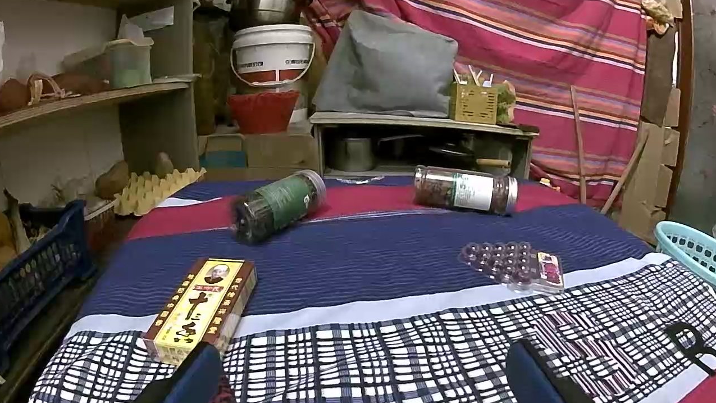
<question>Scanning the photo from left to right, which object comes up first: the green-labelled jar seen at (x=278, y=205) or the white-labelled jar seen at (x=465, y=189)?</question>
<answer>the green-labelled jar</answer>
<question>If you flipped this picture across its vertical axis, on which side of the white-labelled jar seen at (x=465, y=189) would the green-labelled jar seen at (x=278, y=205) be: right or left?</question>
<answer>right</answer>
